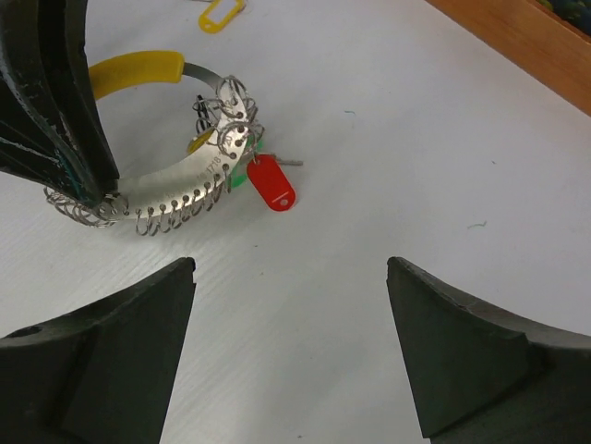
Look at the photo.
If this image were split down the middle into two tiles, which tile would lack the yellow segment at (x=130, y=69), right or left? right
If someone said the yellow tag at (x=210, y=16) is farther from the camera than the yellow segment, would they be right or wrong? right
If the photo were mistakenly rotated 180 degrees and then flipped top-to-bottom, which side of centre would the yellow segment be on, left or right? right
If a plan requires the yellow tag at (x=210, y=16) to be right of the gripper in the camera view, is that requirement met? no
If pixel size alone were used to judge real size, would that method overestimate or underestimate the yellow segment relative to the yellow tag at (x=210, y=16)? overestimate
